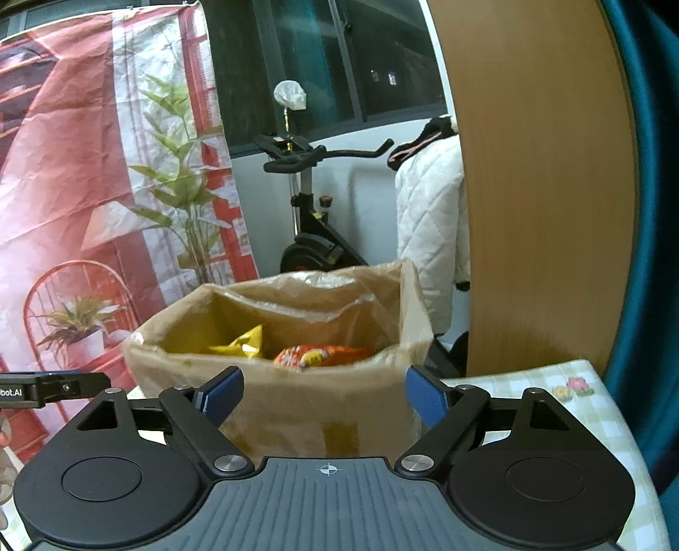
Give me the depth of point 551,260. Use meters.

0.44

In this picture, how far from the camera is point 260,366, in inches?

9

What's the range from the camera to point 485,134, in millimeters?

437

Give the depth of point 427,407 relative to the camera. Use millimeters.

104

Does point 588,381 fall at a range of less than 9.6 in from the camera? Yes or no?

No.

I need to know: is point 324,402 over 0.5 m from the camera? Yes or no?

No.

